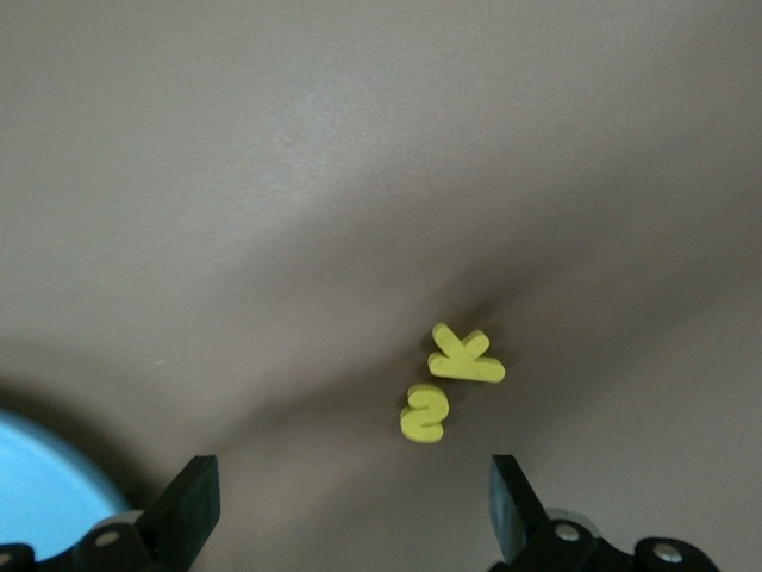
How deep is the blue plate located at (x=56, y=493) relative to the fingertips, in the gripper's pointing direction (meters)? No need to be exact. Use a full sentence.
The approach-axis offset between the TCP and the blue plate located at (x=56, y=493) is 0.04 m.
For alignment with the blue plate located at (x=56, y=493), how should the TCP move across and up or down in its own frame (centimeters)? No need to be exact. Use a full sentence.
To center the blue plate located at (x=56, y=493) on the tool axis, the gripper moves 14 cm left and 3 cm down.
